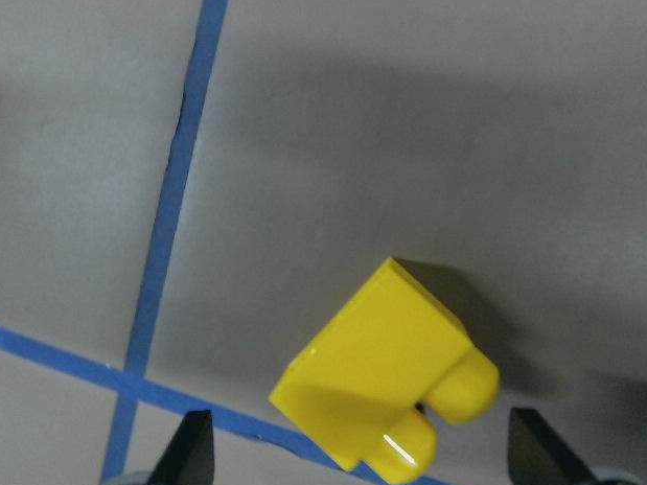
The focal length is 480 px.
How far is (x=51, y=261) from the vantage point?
218 mm

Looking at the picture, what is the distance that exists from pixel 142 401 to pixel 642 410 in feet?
0.654

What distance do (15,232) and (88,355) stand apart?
0.214 ft

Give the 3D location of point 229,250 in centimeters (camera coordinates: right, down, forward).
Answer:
(-3.9, 0.3, 20.1)

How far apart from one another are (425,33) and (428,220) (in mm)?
68

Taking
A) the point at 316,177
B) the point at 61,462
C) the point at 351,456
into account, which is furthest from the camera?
the point at 61,462

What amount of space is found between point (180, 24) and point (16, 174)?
101mm

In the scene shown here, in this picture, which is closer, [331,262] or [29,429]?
[331,262]

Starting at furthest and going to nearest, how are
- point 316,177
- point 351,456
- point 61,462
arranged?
point 61,462
point 316,177
point 351,456

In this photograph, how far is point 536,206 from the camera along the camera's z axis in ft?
0.572

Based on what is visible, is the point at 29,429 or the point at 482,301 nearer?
the point at 482,301

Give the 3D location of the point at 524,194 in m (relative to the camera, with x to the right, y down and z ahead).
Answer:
(0.072, -0.017, 0.175)

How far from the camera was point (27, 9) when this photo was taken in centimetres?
20.9

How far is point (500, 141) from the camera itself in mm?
174

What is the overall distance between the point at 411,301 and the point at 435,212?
0.135 ft

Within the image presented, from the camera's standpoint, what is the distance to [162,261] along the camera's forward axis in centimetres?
20.7

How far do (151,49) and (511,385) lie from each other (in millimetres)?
195

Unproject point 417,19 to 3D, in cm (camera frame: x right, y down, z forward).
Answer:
(3.4, -8.1, 17.6)

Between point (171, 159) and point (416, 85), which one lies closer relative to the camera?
point (416, 85)

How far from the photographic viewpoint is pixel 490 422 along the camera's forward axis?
187 mm

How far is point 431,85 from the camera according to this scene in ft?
0.582

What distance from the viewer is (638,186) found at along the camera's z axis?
167 millimetres

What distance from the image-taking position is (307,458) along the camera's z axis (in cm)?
20.3
